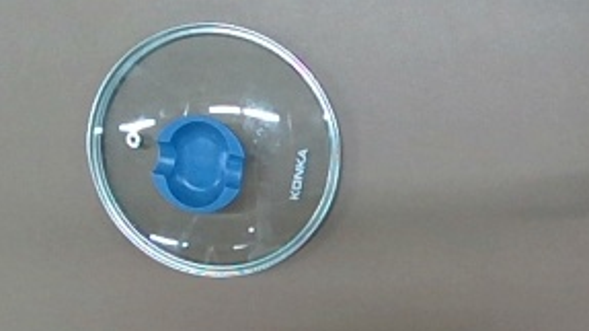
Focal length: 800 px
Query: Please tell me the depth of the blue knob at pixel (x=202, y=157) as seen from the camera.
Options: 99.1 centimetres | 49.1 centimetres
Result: 49.1 centimetres
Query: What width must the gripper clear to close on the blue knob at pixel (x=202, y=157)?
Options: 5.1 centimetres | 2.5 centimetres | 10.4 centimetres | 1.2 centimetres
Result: 5.1 centimetres
